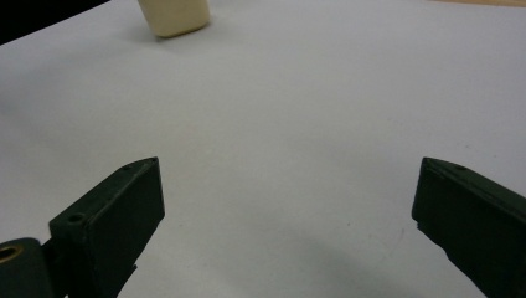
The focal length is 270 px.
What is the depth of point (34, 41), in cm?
42.9
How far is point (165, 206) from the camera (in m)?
0.171
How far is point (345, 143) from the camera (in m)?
0.188
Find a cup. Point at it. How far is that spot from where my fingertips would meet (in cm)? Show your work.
Where the fingertips would meet: at (283, 164), depth ≈ 11.2 cm
Cup: at (173, 16), depth ≈ 33.6 cm
Forward = object depth - fingertip depth = 33.6 - 11.2 = 22.4 cm
Right of the fingertips ≈ -12.1 cm
Down from the fingertips ≈ -17.2 cm
Distance = sqrt(forward^2 + right^2 + down^2) = sqrt(22.4^2 + (-12.1)^2 + (-17.2)^2) = 30.7 cm
